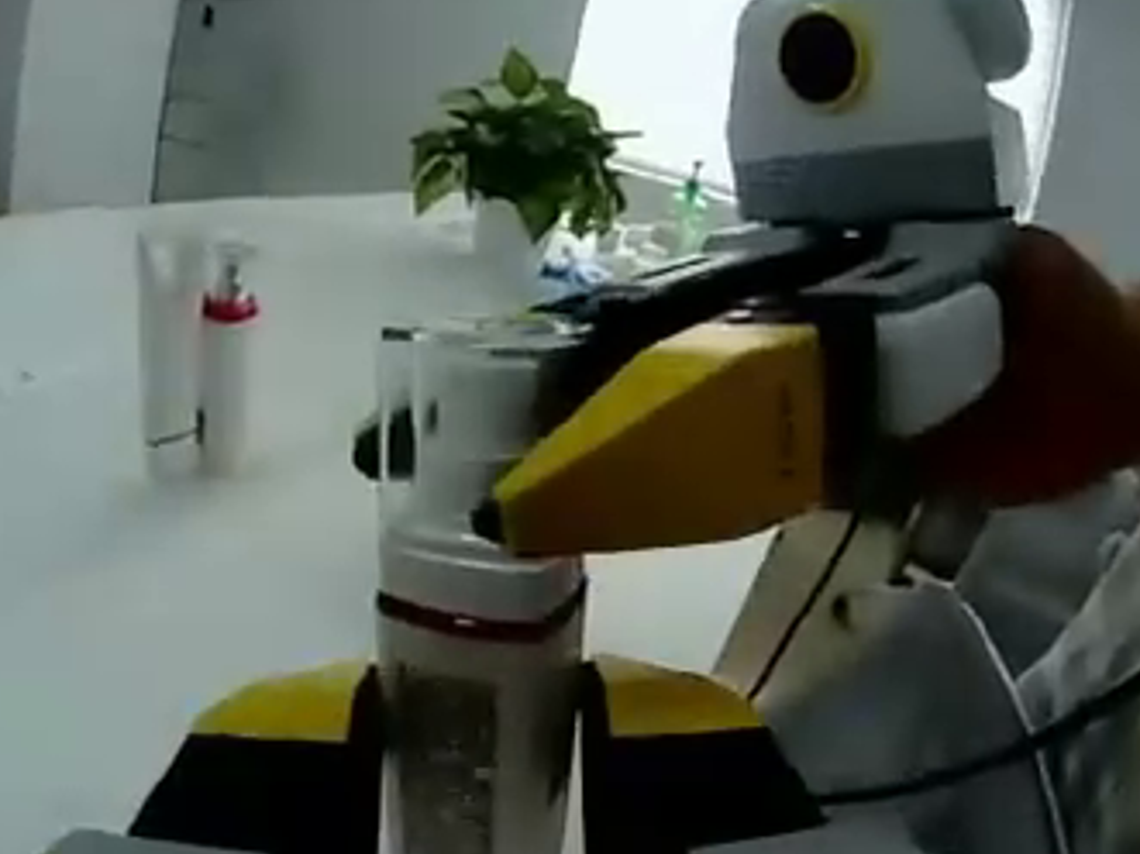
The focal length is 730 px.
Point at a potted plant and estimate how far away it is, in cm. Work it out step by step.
Pixel: (521, 146)
Edges: (446, 115), (602, 229)
Apparent span = √((602 - 446)² + (229 - 115)²) = 193 px
Physical span ≈ 33.6 cm
Depth = focal length × physical span / apparent span = 730 × 33.6 / 193 = 127.1 cm
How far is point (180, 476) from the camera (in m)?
0.488
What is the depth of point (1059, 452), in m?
0.142
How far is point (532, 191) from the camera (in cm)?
116.7
